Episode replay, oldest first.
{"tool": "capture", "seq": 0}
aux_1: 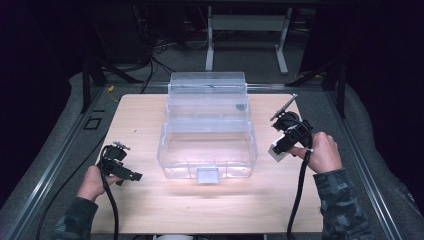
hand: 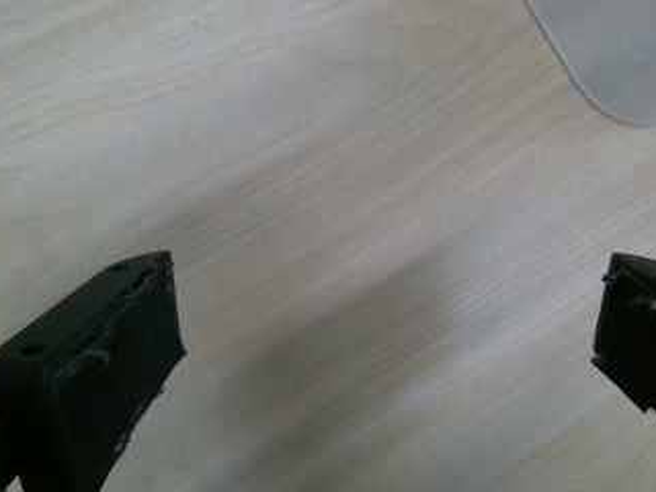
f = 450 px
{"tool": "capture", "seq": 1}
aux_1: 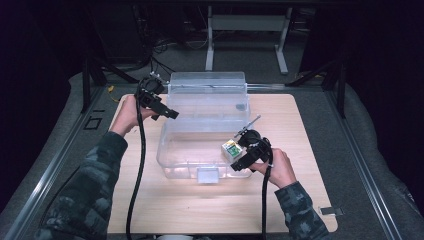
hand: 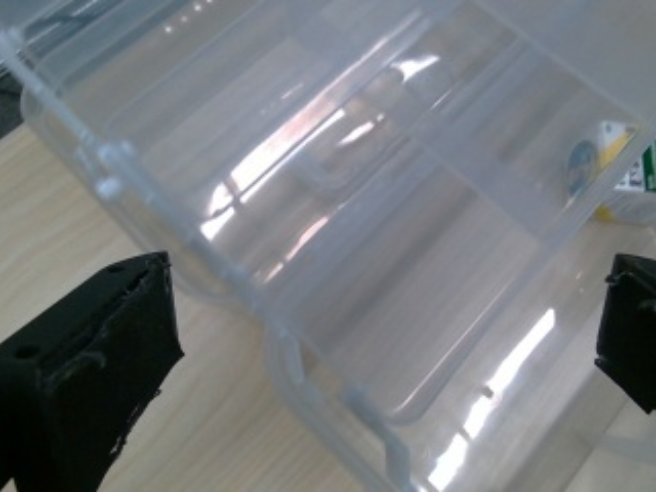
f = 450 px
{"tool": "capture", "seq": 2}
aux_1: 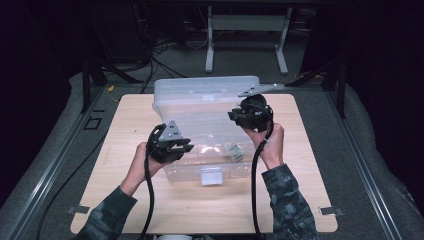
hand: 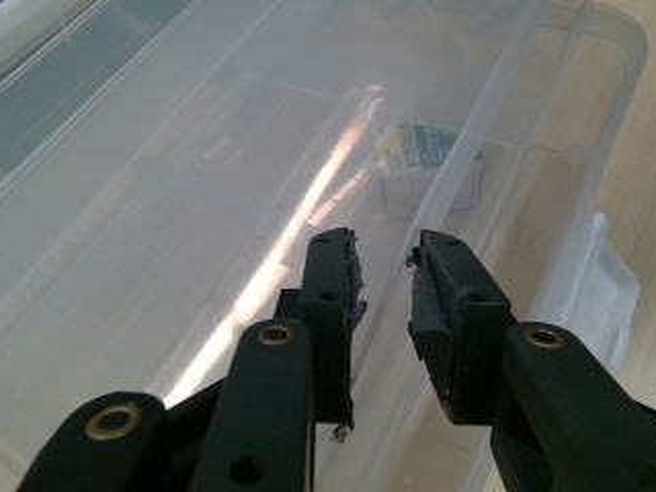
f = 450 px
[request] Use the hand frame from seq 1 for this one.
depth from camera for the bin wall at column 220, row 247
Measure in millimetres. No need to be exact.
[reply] 300 mm.
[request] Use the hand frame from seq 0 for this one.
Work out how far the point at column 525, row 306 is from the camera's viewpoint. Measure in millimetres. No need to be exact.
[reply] 140 mm.
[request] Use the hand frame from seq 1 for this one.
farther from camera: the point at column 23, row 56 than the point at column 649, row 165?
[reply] Yes.
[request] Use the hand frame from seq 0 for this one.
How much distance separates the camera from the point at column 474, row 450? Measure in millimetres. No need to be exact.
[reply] 135 mm.
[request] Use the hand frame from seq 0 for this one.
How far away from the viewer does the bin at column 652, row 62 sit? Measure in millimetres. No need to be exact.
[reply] 150 mm.
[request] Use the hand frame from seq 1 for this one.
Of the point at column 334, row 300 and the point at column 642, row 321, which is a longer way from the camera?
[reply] The point at column 334, row 300.
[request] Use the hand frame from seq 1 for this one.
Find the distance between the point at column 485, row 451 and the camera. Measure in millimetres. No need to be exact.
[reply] 261 mm.
